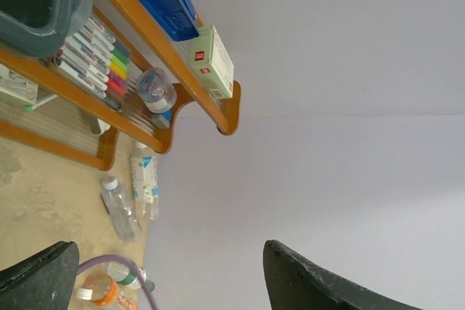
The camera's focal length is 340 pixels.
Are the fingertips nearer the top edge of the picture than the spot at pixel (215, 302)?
yes
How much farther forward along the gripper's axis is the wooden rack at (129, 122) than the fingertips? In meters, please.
0.382 meters
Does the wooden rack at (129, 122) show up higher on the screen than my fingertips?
yes
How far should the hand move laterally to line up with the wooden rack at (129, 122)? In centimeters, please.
8.8 centimeters to the left
